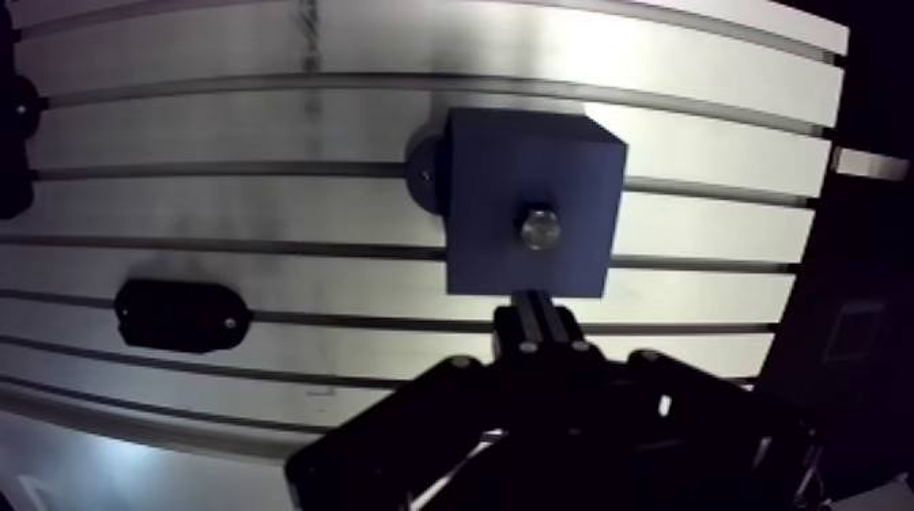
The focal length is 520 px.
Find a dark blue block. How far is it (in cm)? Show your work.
Position in the image: (528, 158)
Edge pixels: (450, 200), (617, 208)
Apparent size = √((617 - 450)² + (208 - 200)²) = 167 px
Real size ≈ 7.3 cm
Depth = focal length · real size / apparent size = 520 · 7.3 / 167 = 22.7 cm
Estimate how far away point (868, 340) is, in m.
1.518
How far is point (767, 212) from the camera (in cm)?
29.1
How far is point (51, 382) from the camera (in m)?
0.365
